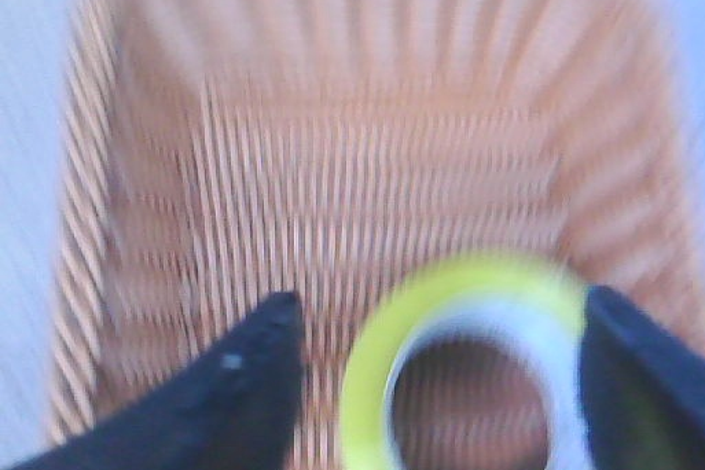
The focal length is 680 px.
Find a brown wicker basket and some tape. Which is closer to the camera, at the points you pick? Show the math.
Brown wicker basket: pixel (316, 121), depth ≈ 31.5 cm
Tape: pixel (514, 301), depth ≈ 25.8 cm
Comparison: 25.8 < 31.5
Closer: tape
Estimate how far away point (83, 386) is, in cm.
22.1
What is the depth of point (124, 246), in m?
0.247
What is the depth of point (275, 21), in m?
0.289
